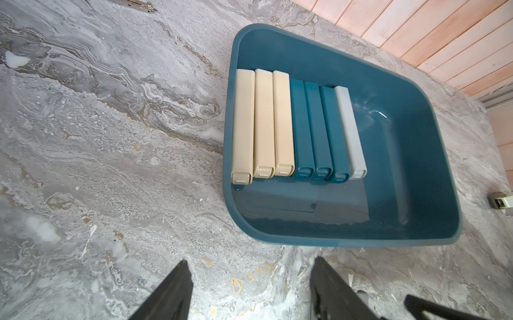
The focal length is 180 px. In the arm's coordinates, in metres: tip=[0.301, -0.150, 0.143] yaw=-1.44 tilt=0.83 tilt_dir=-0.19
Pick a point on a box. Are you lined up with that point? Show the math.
Box: pixel (388, 166)
Spot straight below the gripper: (217, 242)
Gap right in the image ~ 0.297 m
Gap up in the image ~ 0.110 m
Image right, in the arm's axes = (cos(yaw), sin(yaw)) = (cos(-1.44), sin(-1.44)) = (0.130, -0.991)
Image up, in the arm's axes = (-sin(yaw), cos(yaw)) = (0.991, 0.130)
Move = gap right * image right + gap up * image up = 0.297 * (0.130, -0.991) + 0.110 * (0.991, 0.130) = (0.148, -0.280) m
Goal = tip + move = (0.301, -0.150) + (0.148, -0.280) = (0.449, -0.430) m
Length of the move = sqrt(0.148**2 + (-0.280)**2) = 0.317 m
Lined up (within 0.02 m)? 0.317 >= 0.02, so no
